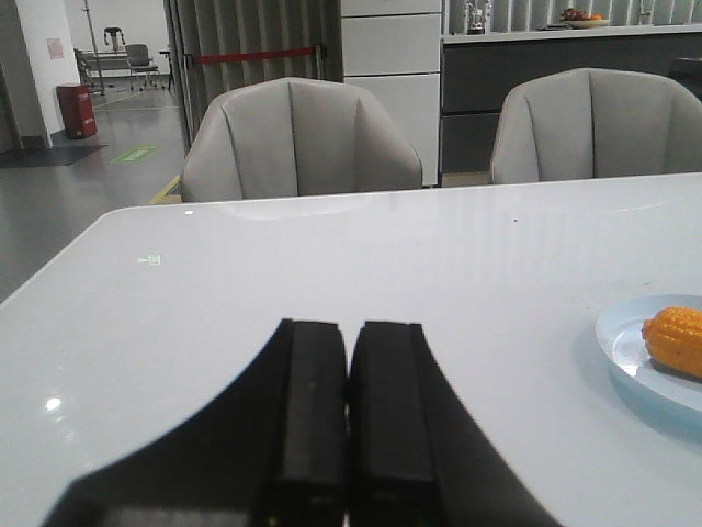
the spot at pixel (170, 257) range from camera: 689 mm
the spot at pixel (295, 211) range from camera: 842 mm
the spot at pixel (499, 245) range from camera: 678 mm
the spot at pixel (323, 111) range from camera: 1167 mm
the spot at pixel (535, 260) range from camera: 628 mm
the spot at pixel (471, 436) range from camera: 81 mm
